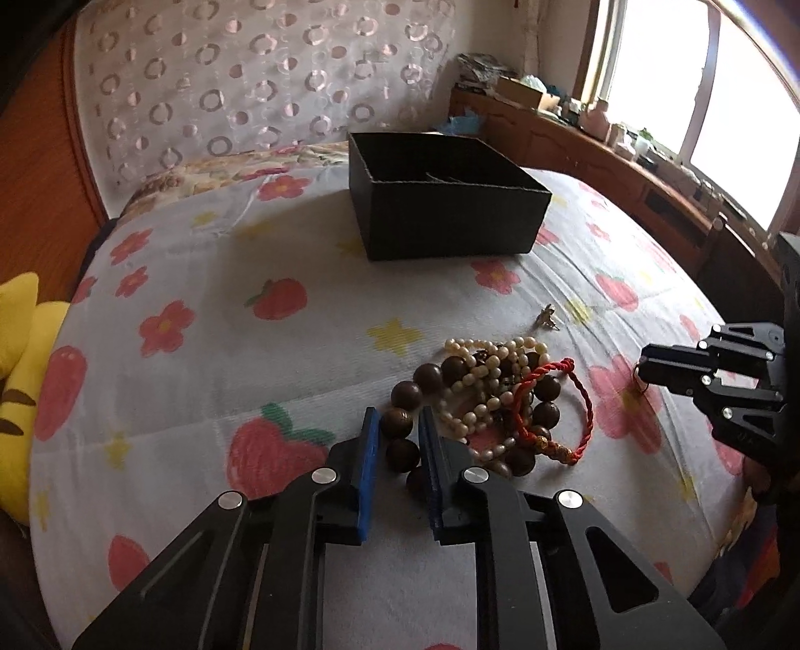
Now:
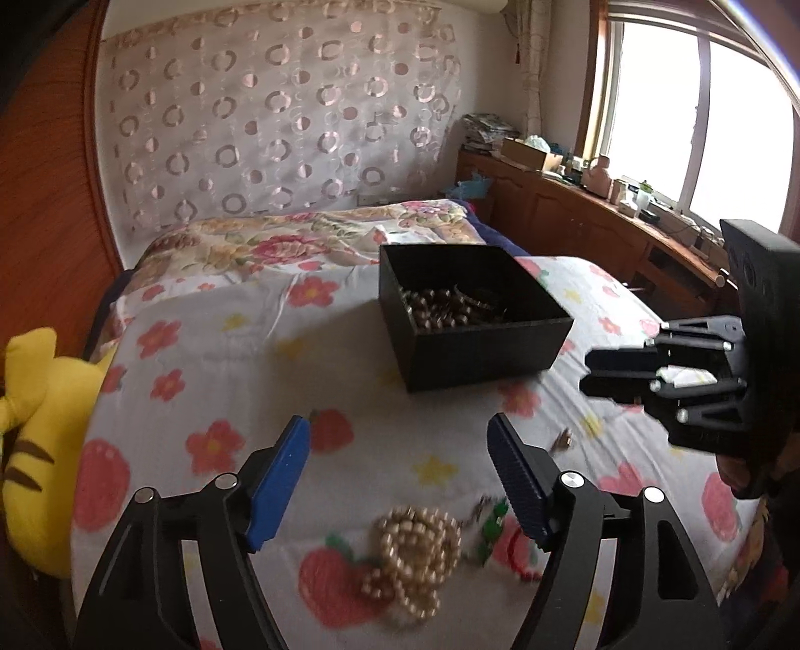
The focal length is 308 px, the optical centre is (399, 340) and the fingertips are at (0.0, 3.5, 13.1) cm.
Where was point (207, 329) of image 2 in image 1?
[176, 229]
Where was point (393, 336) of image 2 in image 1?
[359, 211]
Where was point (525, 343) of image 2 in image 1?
[498, 212]
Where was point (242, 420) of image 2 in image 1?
[196, 298]
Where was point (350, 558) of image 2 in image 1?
[287, 431]
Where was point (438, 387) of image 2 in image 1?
[403, 256]
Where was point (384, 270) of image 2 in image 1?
[349, 151]
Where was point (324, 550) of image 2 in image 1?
[259, 421]
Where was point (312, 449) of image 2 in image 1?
[261, 317]
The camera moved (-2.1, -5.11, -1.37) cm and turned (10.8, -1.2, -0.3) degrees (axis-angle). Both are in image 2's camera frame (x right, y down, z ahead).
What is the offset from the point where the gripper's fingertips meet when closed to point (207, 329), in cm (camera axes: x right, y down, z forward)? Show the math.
In image 1: (176, 229)
Lens distortion: too large to triangulate
Depth: about 25.1 cm
Right of the camera: about -18.2 cm
Down from the camera: about -1.0 cm
From the fingertips = (right, down, depth) - fingertips = (-18.2, -1.0, 25.1) - (0.0, 3.5, 13.1) = (-18.2, -4.5, 12.0) cm
Between the fingers? no
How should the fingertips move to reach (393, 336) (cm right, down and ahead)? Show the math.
In image 1: (359, 211)
Lens distortion: too large to triangulate
Depth: about 24.5 cm
Right of the camera = (x - centre x) * depth / focal length = (393 - 399) * 24.5 / 308 = -0.5 cm
Down from the camera = (y - centre y) * depth / focal length = (336 - 340) * 24.5 / 308 = -0.3 cm
From the fingertips = (right, down, depth) - fingertips = (-0.5, -0.3, 24.5) - (0.0, 3.5, 13.1) = (-0.5, -3.8, 11.4) cm
Between the fingers? no
